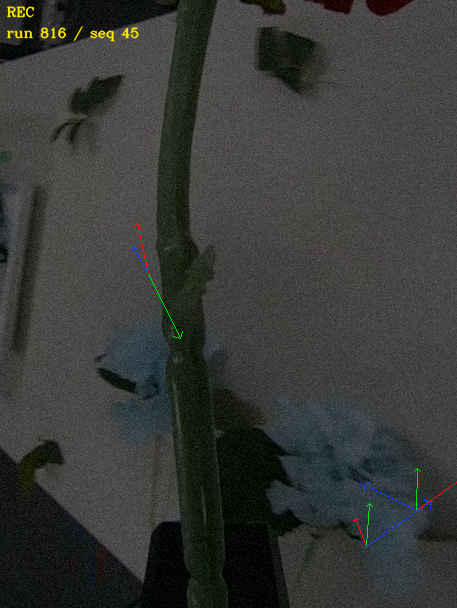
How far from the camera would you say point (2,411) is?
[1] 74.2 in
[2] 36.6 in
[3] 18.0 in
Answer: 2
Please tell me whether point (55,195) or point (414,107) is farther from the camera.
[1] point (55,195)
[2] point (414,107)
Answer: 1
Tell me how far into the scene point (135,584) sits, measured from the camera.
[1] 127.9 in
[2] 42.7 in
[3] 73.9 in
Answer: 3
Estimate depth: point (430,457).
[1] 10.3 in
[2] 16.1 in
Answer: 2
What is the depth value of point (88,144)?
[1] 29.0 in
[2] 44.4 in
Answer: 1
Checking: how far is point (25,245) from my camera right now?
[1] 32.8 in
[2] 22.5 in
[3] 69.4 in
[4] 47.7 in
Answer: 1
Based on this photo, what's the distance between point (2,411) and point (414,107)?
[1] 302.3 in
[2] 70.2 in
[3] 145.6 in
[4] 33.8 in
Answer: 4
